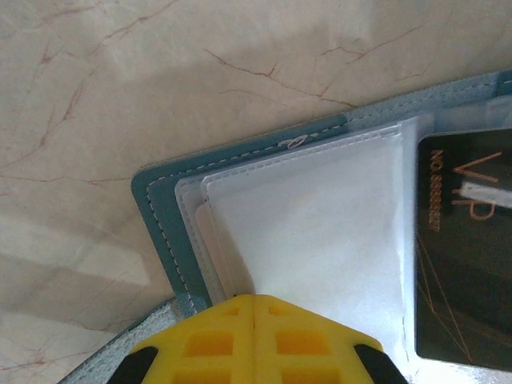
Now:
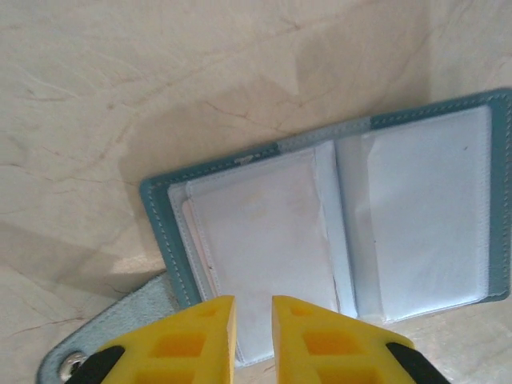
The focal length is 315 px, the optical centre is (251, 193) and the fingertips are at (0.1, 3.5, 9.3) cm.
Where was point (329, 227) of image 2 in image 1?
[406, 239]
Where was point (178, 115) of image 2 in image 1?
[161, 74]
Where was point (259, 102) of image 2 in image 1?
[294, 50]
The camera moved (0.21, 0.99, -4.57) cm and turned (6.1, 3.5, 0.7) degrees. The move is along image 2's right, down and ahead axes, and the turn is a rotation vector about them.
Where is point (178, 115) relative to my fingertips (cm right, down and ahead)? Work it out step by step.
In image 1: (161, 74)
Lens distortion: small
With the camera's turn undone = (161, 74) rotated by (-6.1, -3.5, -0.7) degrees = (142, 110)
Shift in x = 142 - 178 = -36 px
Pixels from centre = 142 - 251 = -109 px
Depth = (focal length × move right - pixels from centre × move ahead) / shift = (315 × 0.21 - (-109) × (-4.57)) / (-36) = (66.15 - 498.13) / (-36) = -431.98 / (-36) = 12.0 cm
Right of the camera = (x - centre x) × depth / focal length = (178 - 251) × 12.0 / 315 = -2.8 cm
Down from the camera = (y - centre y) × depth / focal length = (115 - 193) × 12.0 / 315 = -3.0 cm
Offset = (right, down, depth) - fingertips = (-2.8, -3.0, 12.0) - (0.1, 3.5, 9.3) = (-2.9, -6.5, 2.7) cm
Between the fingers? no
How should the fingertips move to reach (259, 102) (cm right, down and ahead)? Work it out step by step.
In image 1: (294, 50)
Lens distortion: small
With the camera's turn undone = (294, 50) rotated by (-6.1, -3.5, -0.7) degrees = (272, 89)
Shift in x = 272 - 259 = 13 px
Pixels from centre = 272 - 251 = 21 px
Depth = (focal length × move right - pixels from centre × move ahead) / shift = (315 × 0.21 - 21 × (-4.57)) / 13 = (66.15 - (-95.97)) / 13 = 162.12 / 13 = 12.5 cm
Right of the camera = (x - centre x) × depth / focal length = (259 - 251) × 12.5 / 315 = 0.3 cm
Down from the camera = (y - centre y) × depth / focal length = (102 - 193) × 12.5 / 315 = -3.6 cm
Offset = (right, down, depth) - fingertips = (0.3, -3.6, 12.5) - (0.1, 3.5, 9.3) = (0.2, -7.1, 3.2) cm
Between the fingers? no
